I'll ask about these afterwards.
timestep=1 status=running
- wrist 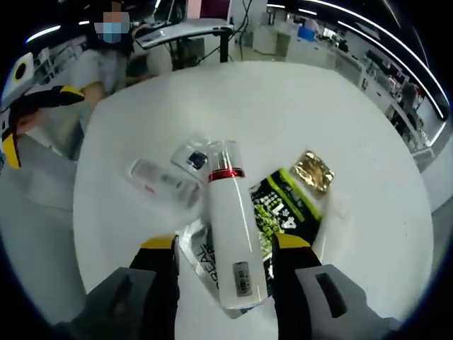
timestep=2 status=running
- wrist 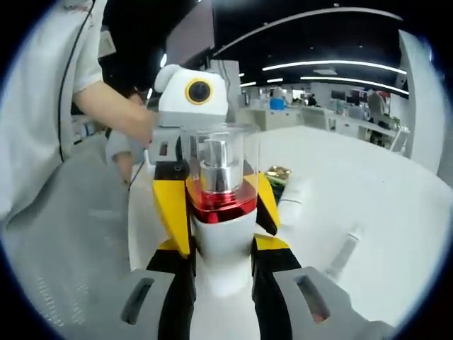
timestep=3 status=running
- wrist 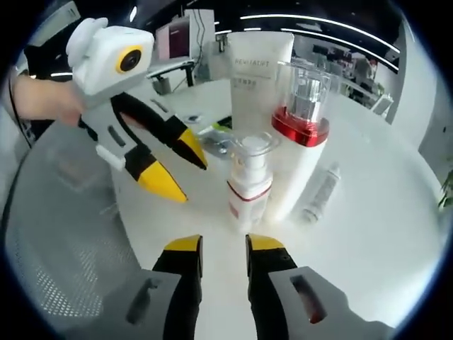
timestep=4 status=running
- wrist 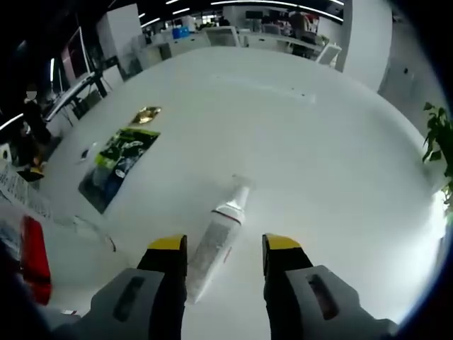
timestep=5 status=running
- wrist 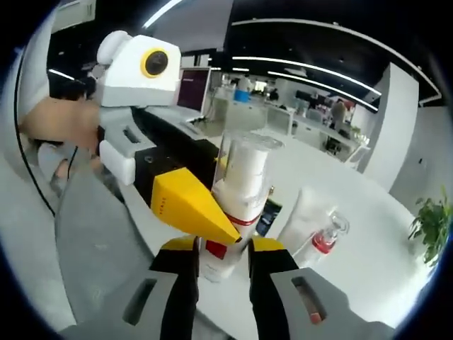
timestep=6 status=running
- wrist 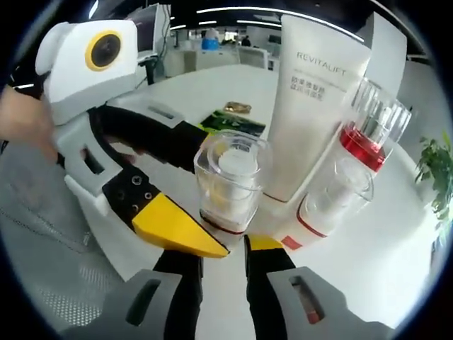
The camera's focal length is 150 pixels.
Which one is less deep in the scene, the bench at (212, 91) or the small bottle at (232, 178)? the small bottle
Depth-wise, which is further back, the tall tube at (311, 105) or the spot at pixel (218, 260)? the spot at pixel (218, 260)
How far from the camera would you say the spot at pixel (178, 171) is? 0.205 m
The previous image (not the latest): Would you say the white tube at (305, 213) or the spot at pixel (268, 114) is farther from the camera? the spot at pixel (268, 114)
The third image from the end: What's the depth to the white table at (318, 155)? 0.181 m
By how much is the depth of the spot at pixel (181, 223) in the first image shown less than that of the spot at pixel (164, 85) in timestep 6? 0.340 m
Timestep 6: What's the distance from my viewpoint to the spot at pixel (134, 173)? 0.067 m
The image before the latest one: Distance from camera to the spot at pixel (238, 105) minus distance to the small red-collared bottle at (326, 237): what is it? 2.659 m
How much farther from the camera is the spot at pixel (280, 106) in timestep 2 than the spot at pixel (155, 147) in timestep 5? 2.769 m
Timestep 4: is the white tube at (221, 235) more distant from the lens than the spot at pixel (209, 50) no
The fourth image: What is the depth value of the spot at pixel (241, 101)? 0.266 m
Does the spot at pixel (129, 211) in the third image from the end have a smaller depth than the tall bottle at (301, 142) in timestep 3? no
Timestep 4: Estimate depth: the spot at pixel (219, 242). 0.109 m
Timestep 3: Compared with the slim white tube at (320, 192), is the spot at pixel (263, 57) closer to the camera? yes
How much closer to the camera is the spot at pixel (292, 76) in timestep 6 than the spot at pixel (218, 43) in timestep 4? 1.307 m
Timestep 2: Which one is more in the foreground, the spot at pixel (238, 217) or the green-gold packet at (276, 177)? the spot at pixel (238, 217)
